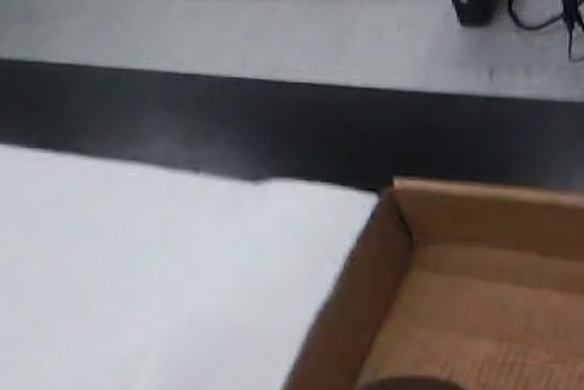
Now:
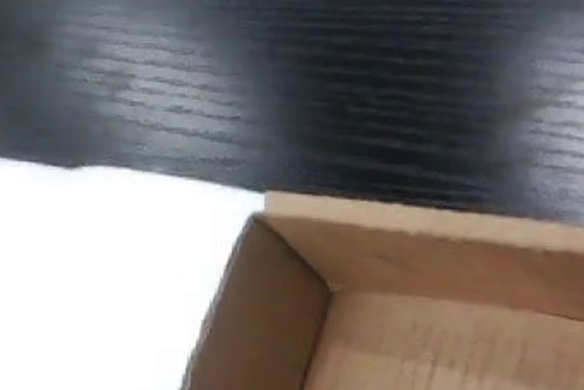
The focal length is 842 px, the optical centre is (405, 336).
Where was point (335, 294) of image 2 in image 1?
[417, 243]
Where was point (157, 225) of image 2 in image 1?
[311, 210]
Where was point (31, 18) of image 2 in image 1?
[234, 99]
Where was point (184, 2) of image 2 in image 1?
[334, 95]
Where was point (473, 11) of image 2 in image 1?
[503, 107]
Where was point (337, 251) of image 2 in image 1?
[425, 209]
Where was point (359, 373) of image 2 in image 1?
[427, 283]
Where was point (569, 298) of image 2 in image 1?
[543, 232]
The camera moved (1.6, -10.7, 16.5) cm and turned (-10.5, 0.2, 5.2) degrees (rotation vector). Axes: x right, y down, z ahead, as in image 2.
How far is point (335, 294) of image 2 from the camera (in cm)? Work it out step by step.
In image 1: (417, 243)
Lens distortion: small
Without the rotation = (417, 243) rotated by (10.5, -0.2, -5.2) degrees = (398, 81)
Parallax in y = 81 − 294 = -213 px
Pixels from centre = 81 − 336 = -255 px
Depth = (focal length × move down − pixels from centre × move ahead) ÷ parallax = (842 × (-10.7) − (-255) × 16.5) ÷ (-213) = (-9009.4 − (-4207.5)) ÷ (-213) = -4801.9 ÷ (-213) = 22.5 cm
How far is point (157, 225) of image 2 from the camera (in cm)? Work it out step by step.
In image 1: (311, 210)
Lens distortion: small
Without the rotation = (311, 210) rotated by (10.5, -0.2, -5.2) degrees = (285, 56)
Parallax in y = 56 − 225 = -169 px
Pixels from centre = 56 − 336 = -280 px
Depth = (focal length × move down − pixels from centre × move ahead) ÷ parallax = (842 × (-10.7) − (-280) × 16.5) ÷ (-169) = (-9009.4 − (-4620)) ÷ (-169) = -4389.4 ÷ (-169) = 26.0 cm
